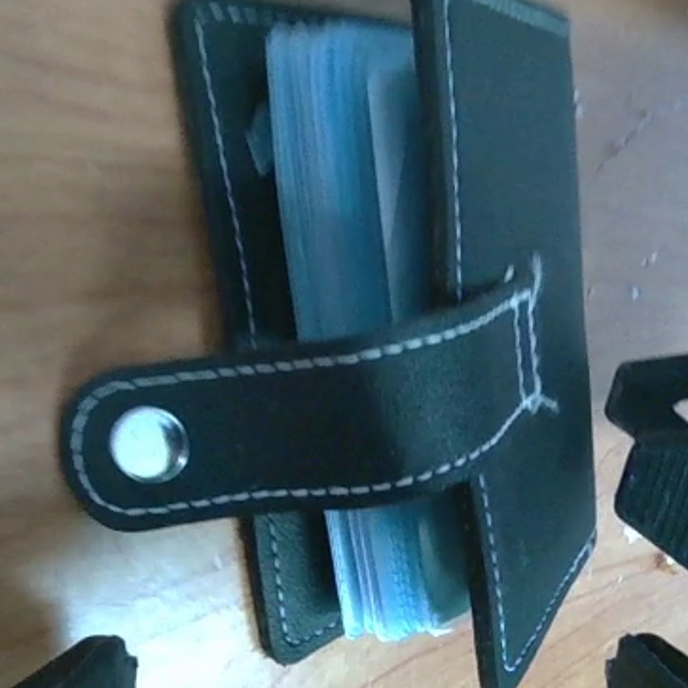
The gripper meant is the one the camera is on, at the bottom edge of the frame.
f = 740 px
TCP correction for the card holder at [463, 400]:
right by 12 millimeters / up by 31 millimeters
